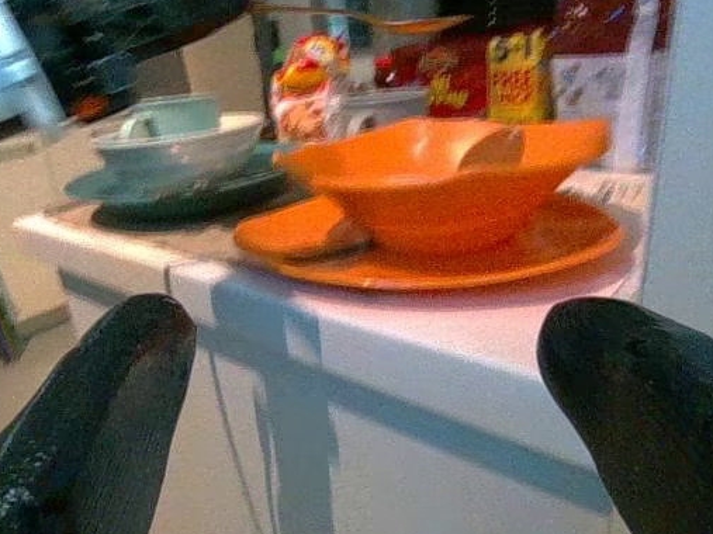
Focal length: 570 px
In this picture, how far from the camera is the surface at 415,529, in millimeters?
319 mm
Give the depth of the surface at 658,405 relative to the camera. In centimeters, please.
7.1 cm
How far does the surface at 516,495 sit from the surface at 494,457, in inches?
0.8 in
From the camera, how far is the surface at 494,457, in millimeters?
259 mm
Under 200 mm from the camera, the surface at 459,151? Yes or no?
no
